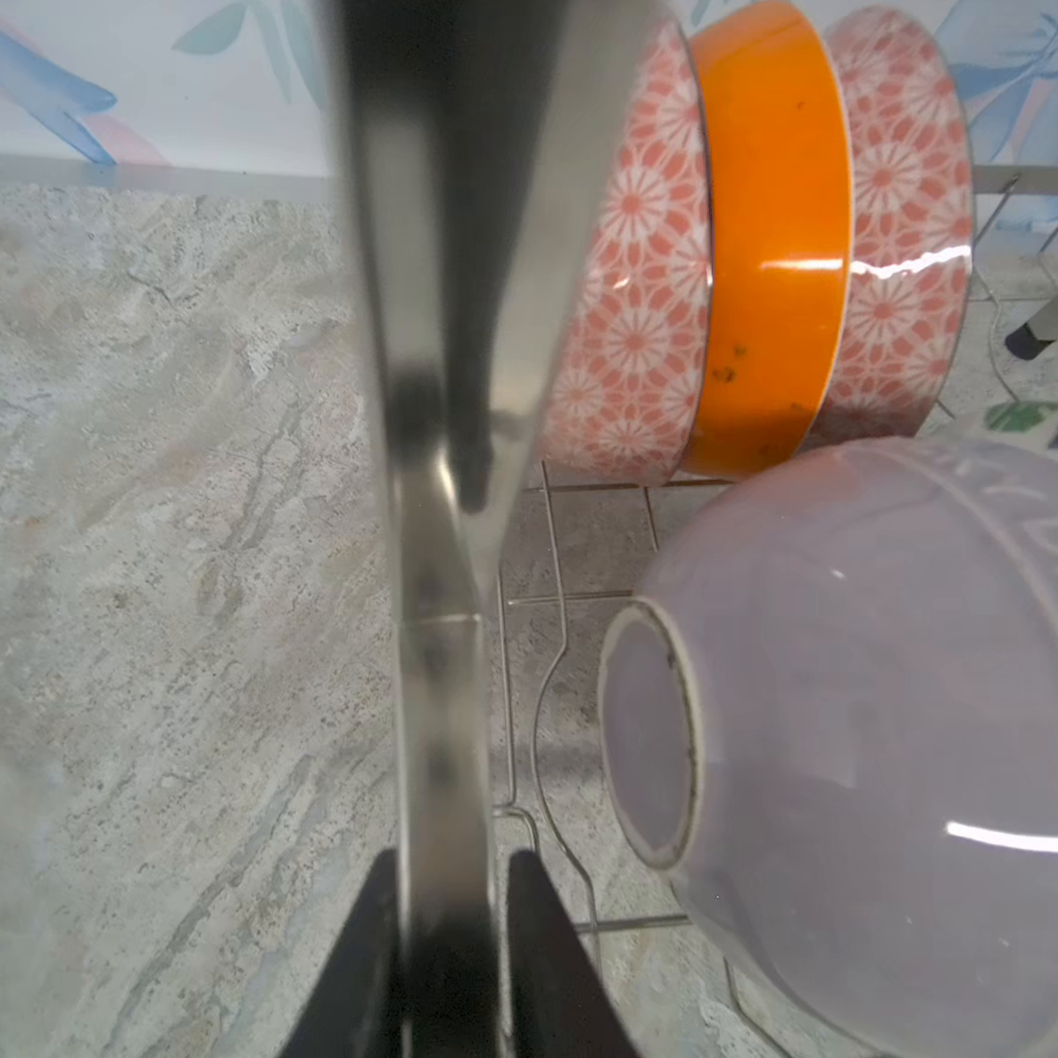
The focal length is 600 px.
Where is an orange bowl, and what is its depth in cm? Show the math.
Location: (769, 239)
Edges: (712, 239), (851, 241)
Apparent span = sqrt((851 - 712)**2 + (241 - 239)**2) = 139 px
True span ~ 2.6 cm
Distance from the camera = focal length * true span / apparent span = 600 * 2.6 / 139 = 11.2 cm
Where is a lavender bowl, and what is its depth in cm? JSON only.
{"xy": [965, 756], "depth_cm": 8.2}
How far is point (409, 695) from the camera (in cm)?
7.7
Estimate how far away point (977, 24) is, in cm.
28.6
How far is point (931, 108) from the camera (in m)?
0.123
